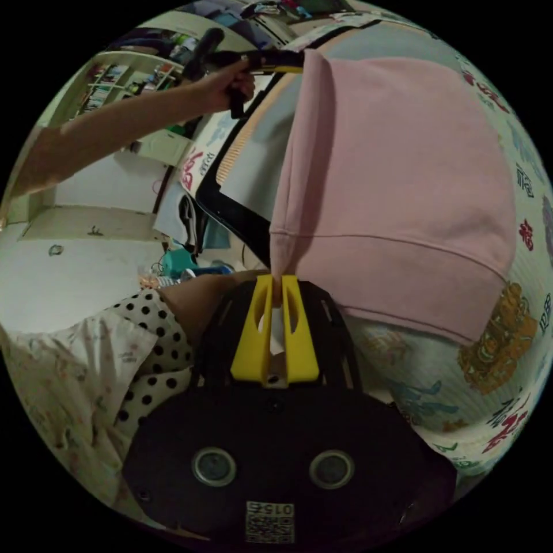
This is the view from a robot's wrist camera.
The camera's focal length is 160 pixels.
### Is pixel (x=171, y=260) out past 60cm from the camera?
Yep.

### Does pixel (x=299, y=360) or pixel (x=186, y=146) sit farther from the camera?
Pixel (x=186, y=146).

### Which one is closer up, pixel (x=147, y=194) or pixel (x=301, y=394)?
Pixel (x=301, y=394).

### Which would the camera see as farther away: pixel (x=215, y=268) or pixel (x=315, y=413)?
Pixel (x=215, y=268).

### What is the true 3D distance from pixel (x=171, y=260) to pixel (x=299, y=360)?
135.6cm.

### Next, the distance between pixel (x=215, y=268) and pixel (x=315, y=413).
101.5cm.

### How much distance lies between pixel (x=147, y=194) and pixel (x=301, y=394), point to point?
321.5cm.

